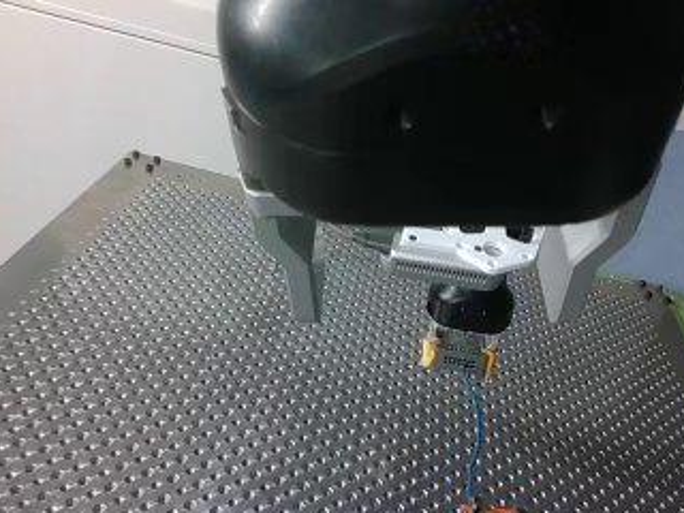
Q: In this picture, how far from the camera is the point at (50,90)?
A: Depth: 1451 millimetres.
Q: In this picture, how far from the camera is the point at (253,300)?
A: Depth: 728 millimetres.
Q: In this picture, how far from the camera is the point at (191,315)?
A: Depth: 685 millimetres.
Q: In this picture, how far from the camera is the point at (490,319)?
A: Depth: 530 millimetres.
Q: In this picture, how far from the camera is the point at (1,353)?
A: Depth: 589 millimetres.
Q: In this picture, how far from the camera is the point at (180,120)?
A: Depth: 1449 millimetres.
